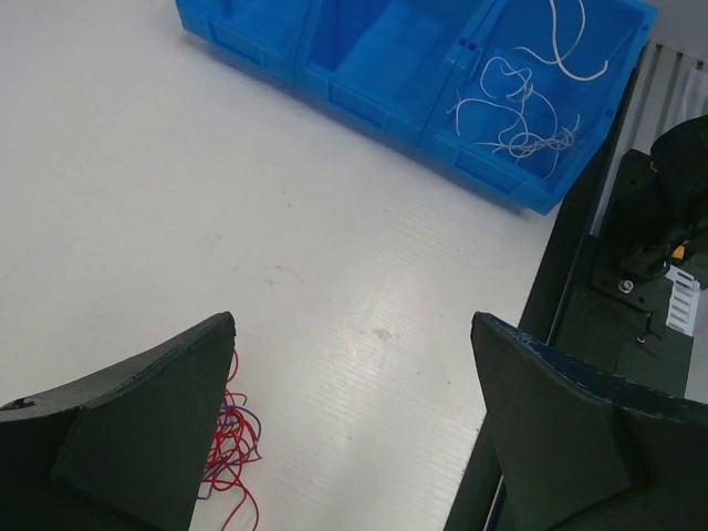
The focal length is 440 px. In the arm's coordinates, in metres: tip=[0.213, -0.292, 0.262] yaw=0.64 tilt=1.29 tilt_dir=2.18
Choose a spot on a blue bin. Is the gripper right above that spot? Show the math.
Blue bin: at (537, 179)
Going straight down, the gripper lands at: (325, 405)
Error right in the image ≈ 0.199 m
Error up in the image ≈ 0.207 m
Image right, in the arm's axes = (cos(yaw), sin(yaw)) = (cos(0.64), sin(0.64)) = (0.802, 0.597)
Image up, in the arm's axes = (-sin(yaw), cos(yaw)) = (-0.597, 0.802)
Move = error right · image right + error up · image up = 0.199 · (0.802, 0.597) + 0.207 · (-0.597, 0.802) = (0.036, 0.285) m
Goal = tip + move = (0.213, -0.292) + (0.036, 0.285) = (0.249, -0.007) m
Distance to move = √(0.036² + 0.285²) = 0.287 m
Lined up (within 0.02 m)? 0.287 ≥ 0.02, so no
